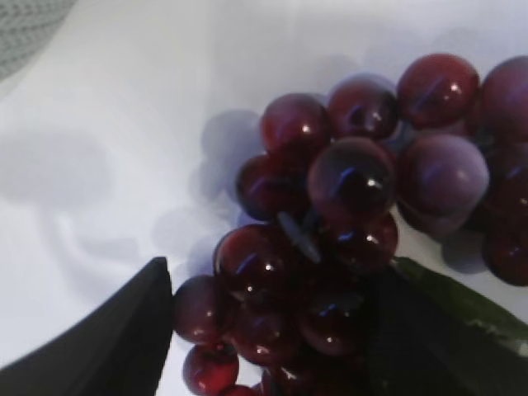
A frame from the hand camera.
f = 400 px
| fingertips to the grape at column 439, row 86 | 69 millimetres |
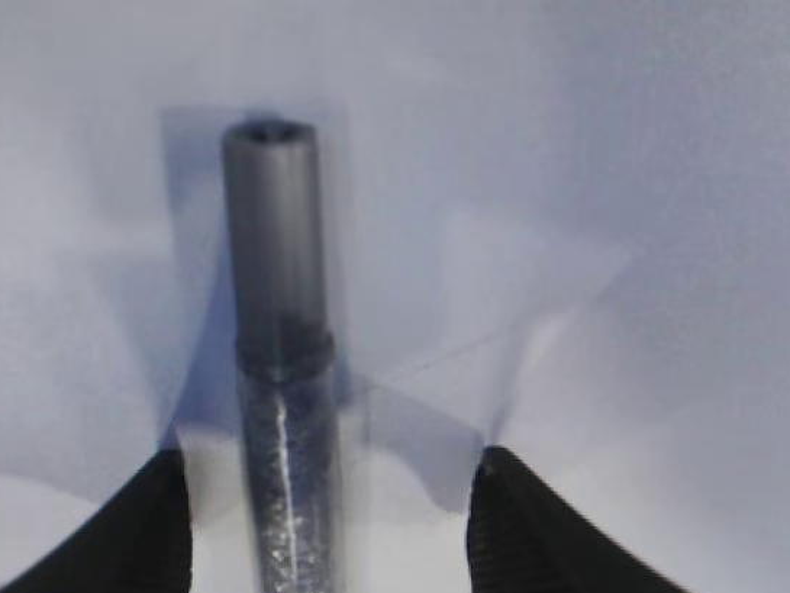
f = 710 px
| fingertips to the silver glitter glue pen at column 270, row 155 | 58 millimetres |
